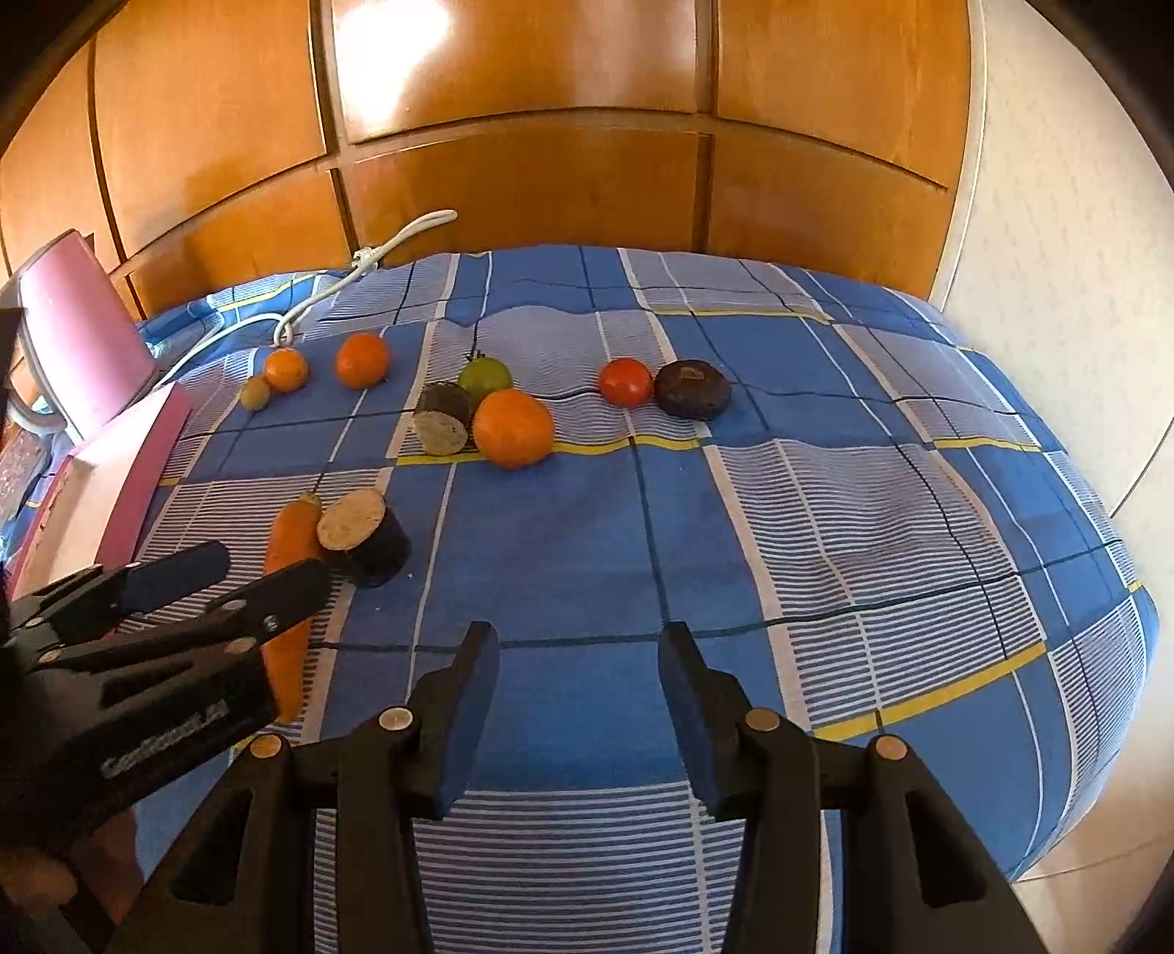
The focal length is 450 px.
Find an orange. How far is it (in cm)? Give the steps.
Position in the image: (511, 425)
Edges: (475, 440), (550, 415)
Size in the image = sqrt((550 - 475)**2 + (440 - 415)**2) = 79 px
Physical size ~ 3.7 cm
Distance from the camera = focal length * physical size / size in the image = 450 * 3.7 / 79 = 21.1 cm
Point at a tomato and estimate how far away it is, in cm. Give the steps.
Position in the image: (625, 382)
Edges: (598, 382), (652, 382)
Size in the image = 652 - 598 = 54 px
Physical size ~ 3.0 cm
Distance from the camera = focal length * physical size / size in the image = 450 * 3.0 / 54 = 25.0 cm
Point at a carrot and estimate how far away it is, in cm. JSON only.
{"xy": [295, 525], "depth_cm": 16.6}
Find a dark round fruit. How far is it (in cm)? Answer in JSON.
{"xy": [687, 389], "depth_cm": 23.2}
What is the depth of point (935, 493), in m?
0.200
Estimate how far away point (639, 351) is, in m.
0.287
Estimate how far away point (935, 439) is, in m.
0.232
